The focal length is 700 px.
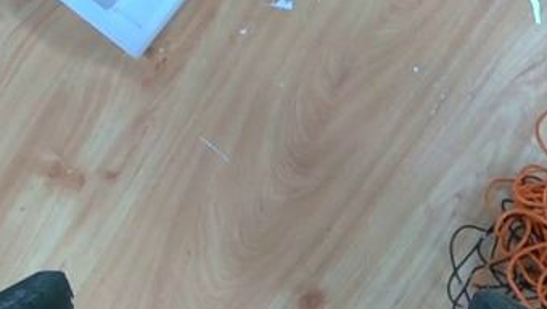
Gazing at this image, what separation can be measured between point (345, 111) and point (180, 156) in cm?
10.0

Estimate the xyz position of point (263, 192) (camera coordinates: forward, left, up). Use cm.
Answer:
(40.1, 0.6, -2.2)

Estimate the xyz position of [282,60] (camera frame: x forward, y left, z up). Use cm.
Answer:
(41.0, -0.5, 5.4)

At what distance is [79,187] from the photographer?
0.421 metres

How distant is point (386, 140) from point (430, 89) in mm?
37

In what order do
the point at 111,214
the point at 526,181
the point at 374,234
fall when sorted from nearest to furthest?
the point at 526,181 < the point at 374,234 < the point at 111,214

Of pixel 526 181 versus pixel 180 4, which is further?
pixel 180 4

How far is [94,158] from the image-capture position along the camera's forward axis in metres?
0.422

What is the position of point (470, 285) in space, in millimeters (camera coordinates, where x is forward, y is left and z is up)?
(373, -107, -71)

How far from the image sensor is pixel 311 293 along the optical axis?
1.274 feet

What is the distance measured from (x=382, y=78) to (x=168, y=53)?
0.128m

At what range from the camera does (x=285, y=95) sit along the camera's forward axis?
1.334 feet

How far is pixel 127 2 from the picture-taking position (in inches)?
15.04

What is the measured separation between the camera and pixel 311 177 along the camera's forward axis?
397 mm

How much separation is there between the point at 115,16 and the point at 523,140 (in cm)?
23.1

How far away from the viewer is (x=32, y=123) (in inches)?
16.99

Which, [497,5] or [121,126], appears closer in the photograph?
[497,5]

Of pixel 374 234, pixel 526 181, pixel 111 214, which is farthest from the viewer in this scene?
pixel 111 214

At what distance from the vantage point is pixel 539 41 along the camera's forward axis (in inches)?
15.21

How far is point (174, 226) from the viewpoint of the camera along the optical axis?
0.407 metres

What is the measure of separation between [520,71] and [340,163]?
0.110m

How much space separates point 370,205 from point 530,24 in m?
0.132
